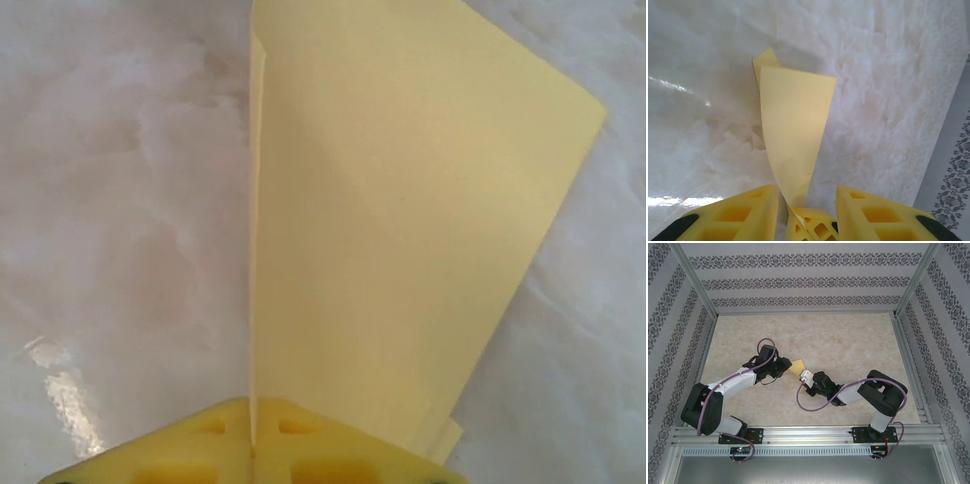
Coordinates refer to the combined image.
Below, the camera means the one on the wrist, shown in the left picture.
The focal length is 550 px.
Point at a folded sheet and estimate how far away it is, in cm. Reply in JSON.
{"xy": [393, 230], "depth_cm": 14.6}
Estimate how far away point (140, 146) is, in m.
0.141
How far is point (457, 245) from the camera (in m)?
0.148
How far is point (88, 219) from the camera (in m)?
0.129
